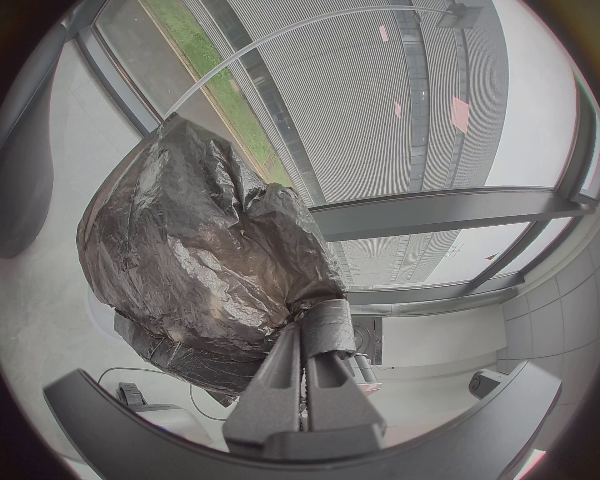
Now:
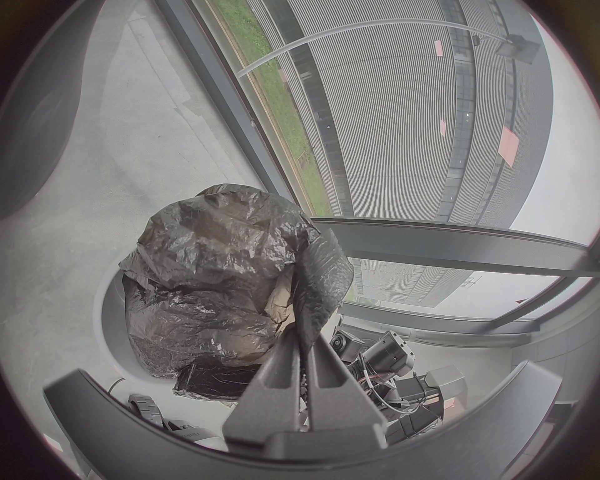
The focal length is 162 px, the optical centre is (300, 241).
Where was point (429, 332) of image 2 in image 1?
[410, 304]
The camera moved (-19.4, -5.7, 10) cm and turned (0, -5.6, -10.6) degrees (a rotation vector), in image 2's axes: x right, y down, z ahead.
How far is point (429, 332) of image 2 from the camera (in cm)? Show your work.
Same point in image 1: (410, 304)
Lens distortion: too large to triangulate
Estimated depth ≈ 149.7 cm
